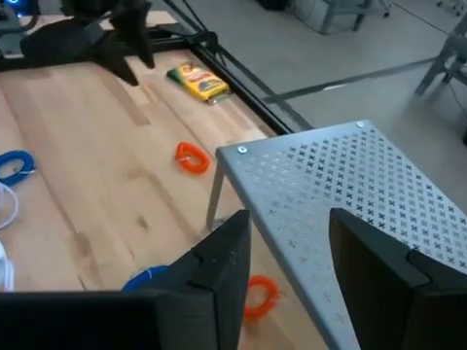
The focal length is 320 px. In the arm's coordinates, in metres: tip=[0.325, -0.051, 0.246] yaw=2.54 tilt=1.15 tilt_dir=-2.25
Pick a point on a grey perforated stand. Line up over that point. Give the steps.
Grey perforated stand: pixel (366, 203)
Going straight down, the gripper lands: below the picture
Error right in the picture ≈ 0.113 m
Error up in the picture ≈ 0.136 m
Picture right, in the arm's axes = (cos(yaw), sin(yaw)) = (cos(2.54), sin(2.54)) = (-0.824, 0.566)
Picture up, in the arm's axes = (-sin(yaw), cos(yaw)) = (-0.566, -0.824)
Move = error right * picture right + error up * picture up = 0.113 * (-0.824, 0.566) + 0.136 * (-0.566, -0.824) = (-0.170, -0.048) m
New position = tip + move = (0.325, -0.051) + (-0.170, -0.048) = (0.155, -0.099) m
Distance to move = sqrt((-0.170)^2 + (-0.048)^2) = 0.177 m
Lined up before the move (within 0.02 m)? 0.177 >= 0.02, so no
